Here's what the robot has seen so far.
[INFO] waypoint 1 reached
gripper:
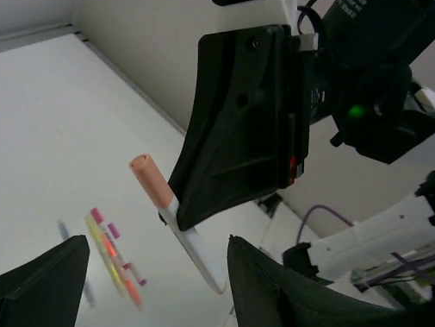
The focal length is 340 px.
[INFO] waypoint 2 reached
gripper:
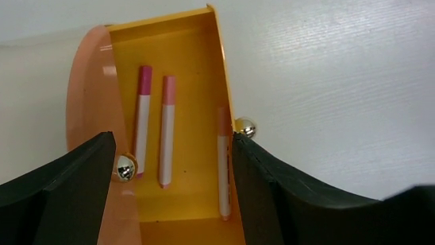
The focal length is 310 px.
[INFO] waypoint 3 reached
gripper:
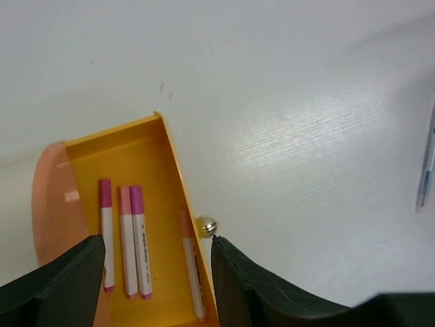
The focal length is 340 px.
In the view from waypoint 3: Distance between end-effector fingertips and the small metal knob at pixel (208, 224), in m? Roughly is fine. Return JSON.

{"estimate_m": 0.17}

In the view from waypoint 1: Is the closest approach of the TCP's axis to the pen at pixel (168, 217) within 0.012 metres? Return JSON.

{"estimate": false}

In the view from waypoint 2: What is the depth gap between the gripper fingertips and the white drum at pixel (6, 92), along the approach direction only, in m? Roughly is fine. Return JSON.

{"estimate_m": 0.06}

